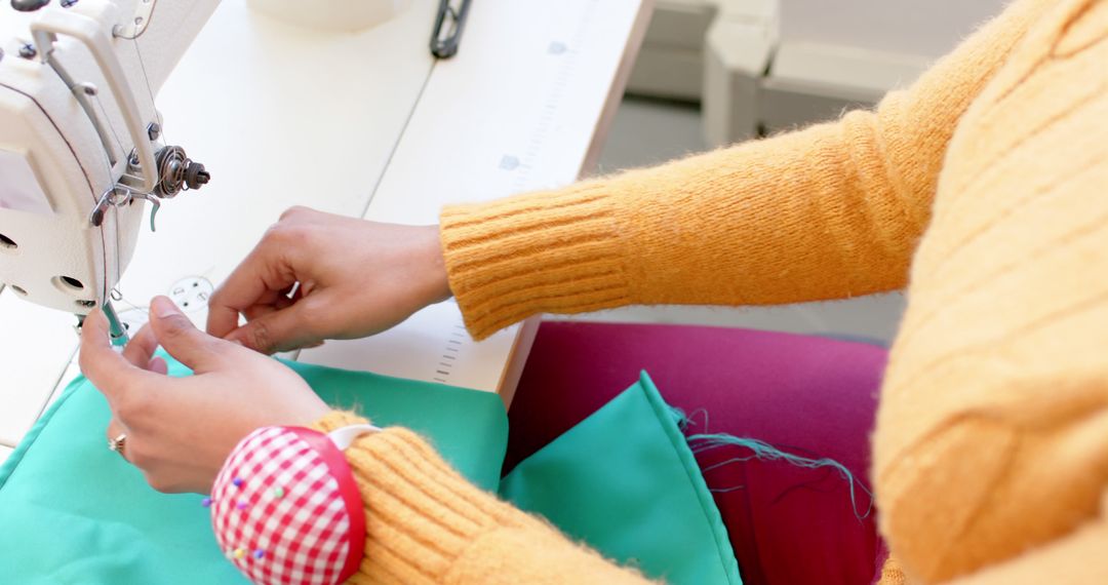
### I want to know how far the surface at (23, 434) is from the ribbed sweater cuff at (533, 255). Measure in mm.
It comes to 260 millimeters.

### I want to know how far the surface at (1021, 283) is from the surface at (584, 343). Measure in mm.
It comes to 352 millimeters.

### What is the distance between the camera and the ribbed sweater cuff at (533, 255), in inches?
About 28.3 inches.

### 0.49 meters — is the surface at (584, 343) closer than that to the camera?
nope

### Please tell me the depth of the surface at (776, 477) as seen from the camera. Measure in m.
Roughly 0.744 meters from the viewpoint.

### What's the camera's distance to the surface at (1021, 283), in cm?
The camera is 50.5 centimeters from the surface at (1021, 283).

